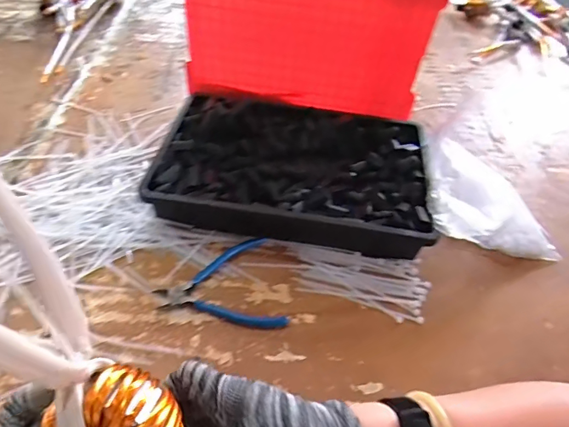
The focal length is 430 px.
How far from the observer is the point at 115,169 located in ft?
2.049

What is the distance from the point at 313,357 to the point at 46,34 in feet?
2.849

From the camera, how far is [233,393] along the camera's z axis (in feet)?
0.885

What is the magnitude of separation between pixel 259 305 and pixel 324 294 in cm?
8.0

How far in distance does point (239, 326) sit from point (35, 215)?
301 mm

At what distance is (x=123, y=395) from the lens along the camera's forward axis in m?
0.250

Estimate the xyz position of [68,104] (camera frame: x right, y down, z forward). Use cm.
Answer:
(-37.1, -18.8, 73.4)

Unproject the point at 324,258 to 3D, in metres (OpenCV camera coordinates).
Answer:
(0.051, 0.057, 0.548)

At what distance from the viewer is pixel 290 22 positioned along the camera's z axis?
2.126 feet

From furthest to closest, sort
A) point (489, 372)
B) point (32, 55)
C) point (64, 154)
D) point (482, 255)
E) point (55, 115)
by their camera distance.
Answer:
point (32, 55)
point (55, 115)
point (64, 154)
point (482, 255)
point (489, 372)

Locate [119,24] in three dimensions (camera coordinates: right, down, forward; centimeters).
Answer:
(-37.2, -42.4, 96.2)

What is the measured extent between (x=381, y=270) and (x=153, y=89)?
21.22 inches

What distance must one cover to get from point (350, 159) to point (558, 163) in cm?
37.4

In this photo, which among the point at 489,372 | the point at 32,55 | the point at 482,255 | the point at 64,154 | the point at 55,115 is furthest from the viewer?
the point at 32,55

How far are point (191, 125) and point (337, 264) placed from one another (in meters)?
0.281

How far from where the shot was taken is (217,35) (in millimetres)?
667

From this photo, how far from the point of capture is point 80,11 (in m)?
0.913

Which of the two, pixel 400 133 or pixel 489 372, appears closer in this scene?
pixel 489 372

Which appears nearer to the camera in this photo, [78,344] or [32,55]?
[78,344]

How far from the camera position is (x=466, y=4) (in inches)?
44.91

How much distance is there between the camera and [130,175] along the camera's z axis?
61.6cm

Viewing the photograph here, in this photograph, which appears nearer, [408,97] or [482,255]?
[482,255]

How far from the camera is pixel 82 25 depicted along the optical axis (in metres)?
0.909
